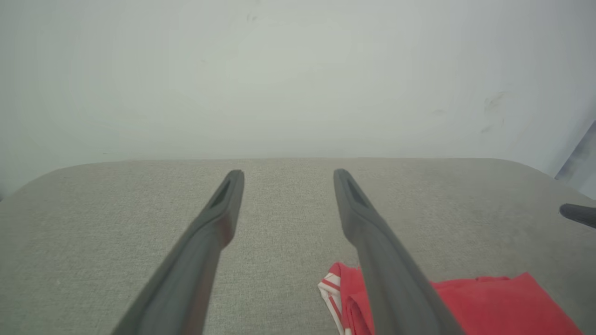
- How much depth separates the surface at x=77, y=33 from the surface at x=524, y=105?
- Something like 0.253 meters.
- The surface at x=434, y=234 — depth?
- Depth: 0.301 meters.
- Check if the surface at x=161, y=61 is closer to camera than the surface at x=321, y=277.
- No.
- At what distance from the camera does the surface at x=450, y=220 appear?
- Roughly 0.327 meters from the viewpoint.
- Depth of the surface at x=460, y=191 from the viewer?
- It's about 0.398 meters away.
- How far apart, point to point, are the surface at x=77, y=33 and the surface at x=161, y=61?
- About 0.171 meters, straight-line.
